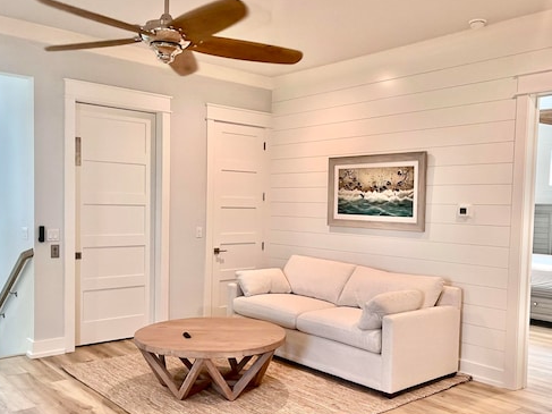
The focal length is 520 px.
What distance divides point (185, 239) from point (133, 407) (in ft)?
7.08

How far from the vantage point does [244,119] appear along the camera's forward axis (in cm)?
569

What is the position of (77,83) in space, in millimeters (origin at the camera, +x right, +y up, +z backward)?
(-1704, 1059, -4536)

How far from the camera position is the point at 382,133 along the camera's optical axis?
4797 mm

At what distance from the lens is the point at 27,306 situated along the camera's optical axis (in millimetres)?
4555

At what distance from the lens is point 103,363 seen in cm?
420

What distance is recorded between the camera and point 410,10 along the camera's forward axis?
3.75 metres

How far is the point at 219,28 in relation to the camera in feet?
8.47

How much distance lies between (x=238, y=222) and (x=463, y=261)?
2458 millimetres

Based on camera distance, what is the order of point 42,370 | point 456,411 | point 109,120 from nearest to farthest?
1. point 456,411
2. point 42,370
3. point 109,120

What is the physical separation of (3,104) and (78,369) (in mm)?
2970

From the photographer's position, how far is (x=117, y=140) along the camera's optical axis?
4884 mm

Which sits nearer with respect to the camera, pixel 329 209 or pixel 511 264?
pixel 511 264

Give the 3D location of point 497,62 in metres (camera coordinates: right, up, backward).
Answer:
(1.68, 1.09, -4.00)

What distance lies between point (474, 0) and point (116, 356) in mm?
3871

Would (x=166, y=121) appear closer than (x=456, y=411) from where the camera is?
No

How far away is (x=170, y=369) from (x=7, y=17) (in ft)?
9.89

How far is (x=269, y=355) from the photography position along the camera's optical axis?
11.6 feet

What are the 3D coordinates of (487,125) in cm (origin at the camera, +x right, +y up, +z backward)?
(164, 63, -404)

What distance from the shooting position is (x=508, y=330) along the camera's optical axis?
3.87m

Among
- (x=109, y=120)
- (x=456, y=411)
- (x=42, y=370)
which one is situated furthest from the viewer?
(x=109, y=120)

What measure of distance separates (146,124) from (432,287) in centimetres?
303

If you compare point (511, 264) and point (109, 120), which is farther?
point (109, 120)
